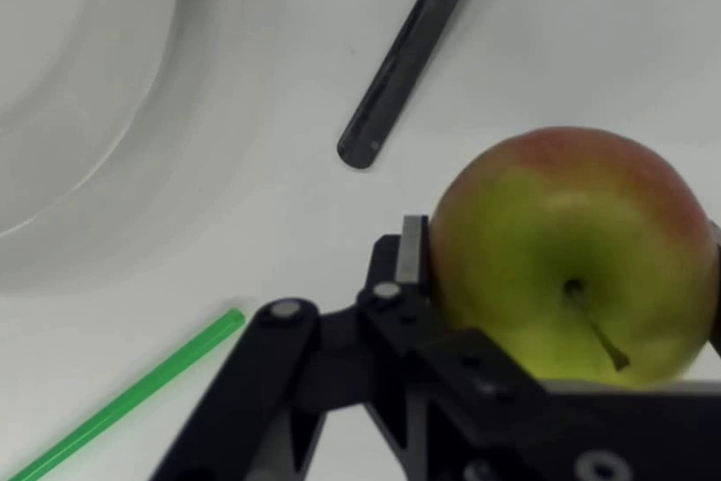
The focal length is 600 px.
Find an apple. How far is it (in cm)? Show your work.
Position in the image: (576, 210)
Edge pixels: (431, 237), (717, 272)
Size in pixels = sqrt((717 - 431)^2 + (272 - 237)^2) = 288 px
Real size ≈ 6.6 cm
Distance from the camera = focal length * real size / size in pixels = 600 * 6.6 / 288 = 13.8 cm
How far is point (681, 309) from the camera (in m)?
0.131
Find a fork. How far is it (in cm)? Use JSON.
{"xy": [434, 9], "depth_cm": 21.6}
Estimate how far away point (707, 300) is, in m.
0.135
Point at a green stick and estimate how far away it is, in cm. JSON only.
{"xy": [121, 404], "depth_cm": 25.8}
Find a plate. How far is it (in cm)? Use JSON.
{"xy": [135, 16], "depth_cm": 21.3}
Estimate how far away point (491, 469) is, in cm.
7.6
